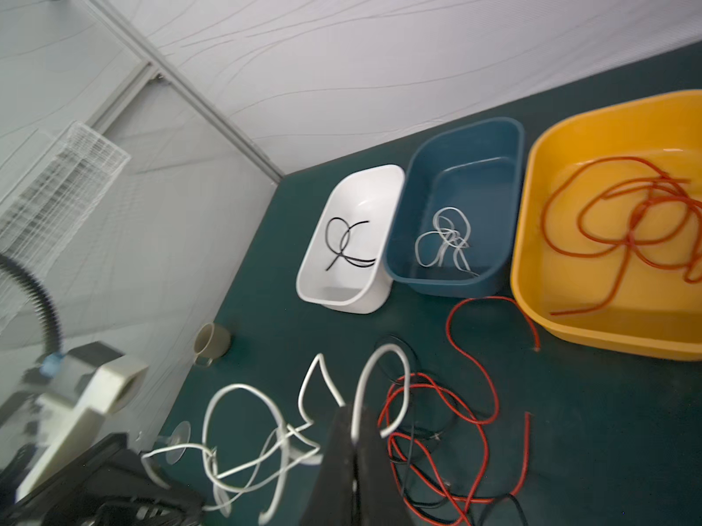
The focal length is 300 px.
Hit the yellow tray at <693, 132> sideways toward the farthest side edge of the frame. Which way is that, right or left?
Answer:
Left.
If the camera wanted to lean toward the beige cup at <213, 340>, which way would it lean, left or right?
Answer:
Left.
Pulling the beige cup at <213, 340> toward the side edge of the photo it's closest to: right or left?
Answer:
Left.
